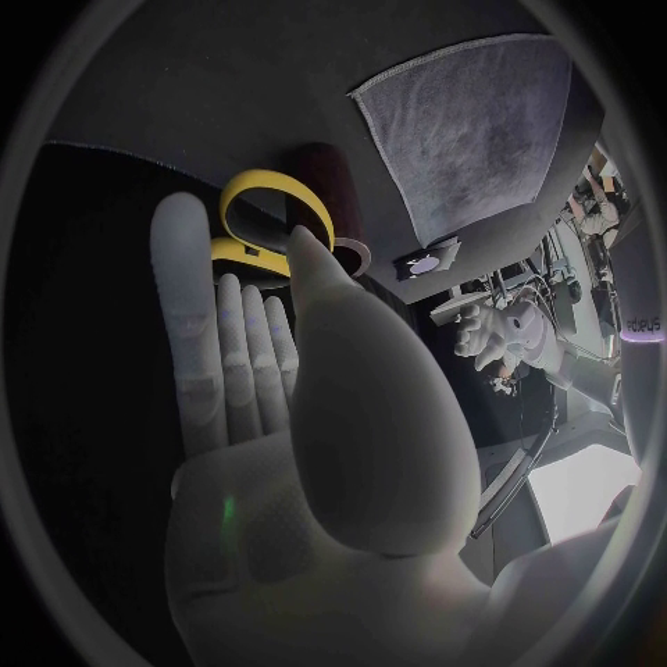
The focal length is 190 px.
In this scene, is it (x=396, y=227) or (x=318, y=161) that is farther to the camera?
(x=396, y=227)

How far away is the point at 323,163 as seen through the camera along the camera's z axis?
0.156m

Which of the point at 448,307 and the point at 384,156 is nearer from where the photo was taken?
the point at 384,156

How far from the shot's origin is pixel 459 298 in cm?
142.9

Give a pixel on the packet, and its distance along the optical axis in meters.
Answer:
(434,256), 0.420 meters

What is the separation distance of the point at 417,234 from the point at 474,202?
127mm

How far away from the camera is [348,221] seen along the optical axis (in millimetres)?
149

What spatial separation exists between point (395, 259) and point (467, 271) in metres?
0.365

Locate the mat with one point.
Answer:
[471, 125]

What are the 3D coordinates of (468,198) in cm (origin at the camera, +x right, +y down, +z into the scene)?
(24.5, -18.9, 24.1)

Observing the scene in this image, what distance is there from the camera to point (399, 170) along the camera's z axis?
0.655 feet

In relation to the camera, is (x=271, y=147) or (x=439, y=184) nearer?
(x=271, y=147)

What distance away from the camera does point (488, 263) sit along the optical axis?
1.656 feet

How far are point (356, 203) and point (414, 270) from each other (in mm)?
383

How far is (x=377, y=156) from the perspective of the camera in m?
0.182

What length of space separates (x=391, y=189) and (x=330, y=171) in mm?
125

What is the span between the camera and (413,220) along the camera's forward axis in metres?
0.298

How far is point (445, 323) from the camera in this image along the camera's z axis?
2139mm

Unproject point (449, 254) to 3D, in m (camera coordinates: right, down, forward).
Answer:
(0.321, -0.165, 0.422)
